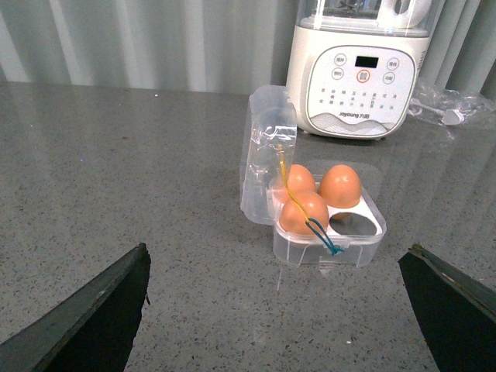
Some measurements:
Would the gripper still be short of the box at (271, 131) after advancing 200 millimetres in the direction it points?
no
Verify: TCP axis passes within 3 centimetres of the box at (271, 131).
yes
